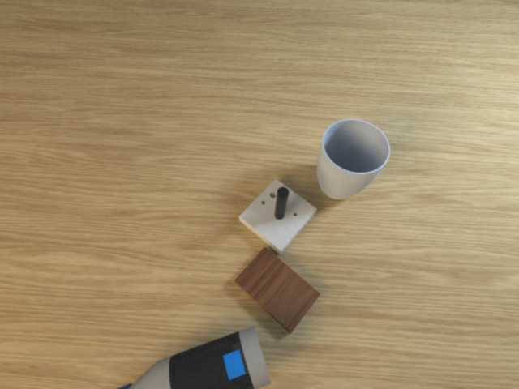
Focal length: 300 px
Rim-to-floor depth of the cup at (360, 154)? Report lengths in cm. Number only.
8

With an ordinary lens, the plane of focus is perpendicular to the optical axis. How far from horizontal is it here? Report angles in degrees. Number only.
26

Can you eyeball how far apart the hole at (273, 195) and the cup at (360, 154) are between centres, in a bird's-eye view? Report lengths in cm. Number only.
9

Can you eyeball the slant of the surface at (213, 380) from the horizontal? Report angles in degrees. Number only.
12

